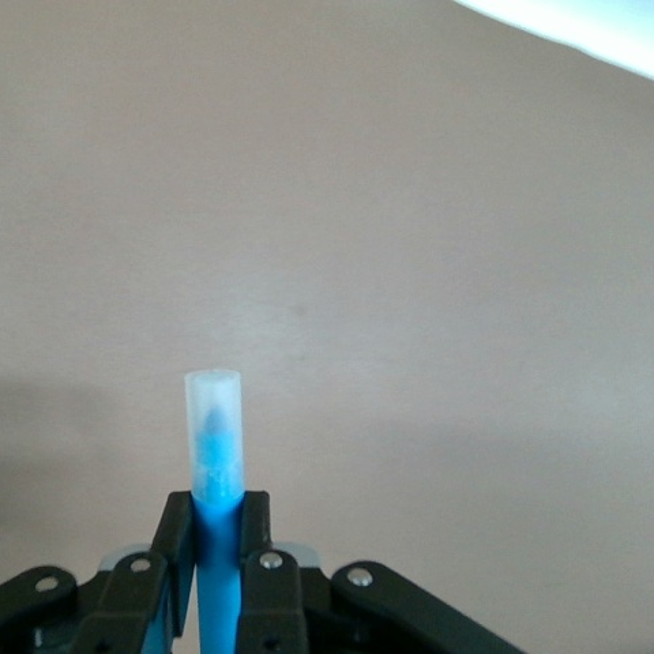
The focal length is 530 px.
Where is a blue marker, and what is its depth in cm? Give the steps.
Position in the image: (211, 388)
Endpoints: (195, 513), (239, 511)
Size in pixels = √((239 - 195)² + (513 - 511)²) = 44 px
Physical size ≈ 1.2 cm
Depth = focal length · physical size / size in pixels = 530 · 1.2 / 44 = 14.5 cm
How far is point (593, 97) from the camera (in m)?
0.466
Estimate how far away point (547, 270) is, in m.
0.442
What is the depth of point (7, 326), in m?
0.320
